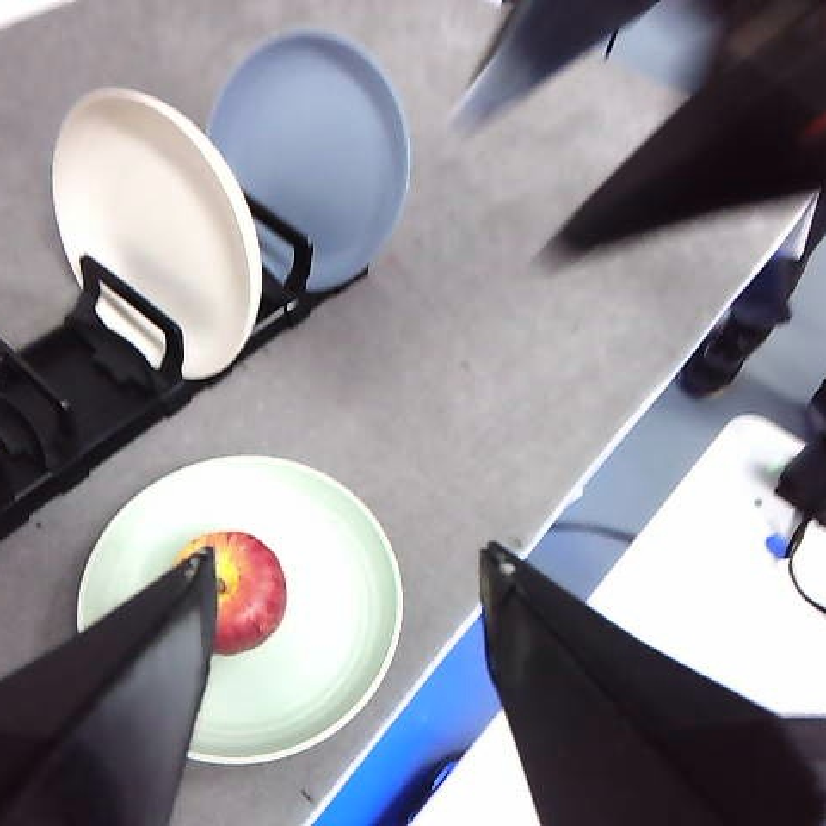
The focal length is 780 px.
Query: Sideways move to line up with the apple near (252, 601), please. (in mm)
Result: 58 mm to the left.
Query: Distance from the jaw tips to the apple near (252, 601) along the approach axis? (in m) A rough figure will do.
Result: About 0.28 m.
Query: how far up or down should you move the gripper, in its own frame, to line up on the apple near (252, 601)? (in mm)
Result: 189 mm down.
